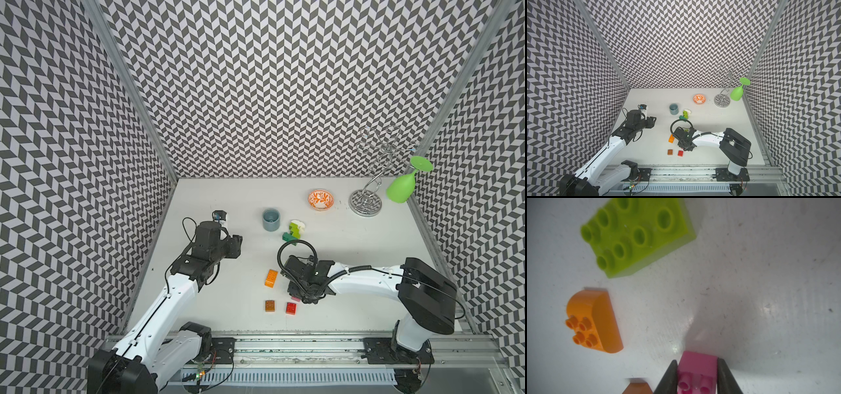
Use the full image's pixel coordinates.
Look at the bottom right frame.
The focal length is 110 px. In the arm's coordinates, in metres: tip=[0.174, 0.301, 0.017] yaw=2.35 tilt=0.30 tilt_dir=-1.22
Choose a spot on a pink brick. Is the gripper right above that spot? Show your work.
Pink brick: pixel (696, 369)
Where the gripper would land: (696, 363)
Gap right in the image ≈ 0.003 m
Gap up in the image ≈ 0.009 m (measured in the arm's xy plane; from this camera angle, the point appears below the landing spot)
Image right, in the arm's axes = (cos(yaw), sin(yaw)) = (cos(2.35), sin(2.35)) = (-0.703, 0.711)
Image up, in the arm's axes = (-sin(yaw), cos(yaw)) = (-0.711, -0.703)
Move = gap right × image right + gap up × image up = 0.003 × (-0.703, 0.711) + 0.009 × (-0.711, -0.703) = (-0.009, -0.004) m
Goal = tip + move = (0.174, 0.301) + (-0.009, -0.004) = (0.165, 0.297) m
Distance to move = √((-0.009)² + (-0.004)²) = 0.010 m
Lined up (within 0.02 m)? 0.010 < 0.02, so yes
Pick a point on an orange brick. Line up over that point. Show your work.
Orange brick: pixel (594, 322)
Where the gripper would land: (696, 363)
Gap right in the image ≈ -0.088 m
Gap up in the image ≈ 0.031 m
Image right, in the arm's axes = (cos(yaw), sin(yaw)) = (cos(2.35), sin(2.35)) = (-0.703, 0.711)
Image up, in the arm's axes = (-sin(yaw), cos(yaw)) = (-0.711, -0.703)
Move = gap right × image right + gap up × image up = -0.088 × (-0.703, 0.711) + 0.031 × (-0.711, -0.703) = (0.040, -0.084) m
Goal = tip + move = (0.174, 0.301) + (0.040, -0.084) = (0.214, 0.217) m
Distance to move = √(0.040² + (-0.084)²) = 0.093 m
Lined up before moving (within 0.02 m)? 0.093 ≥ 0.02, so no
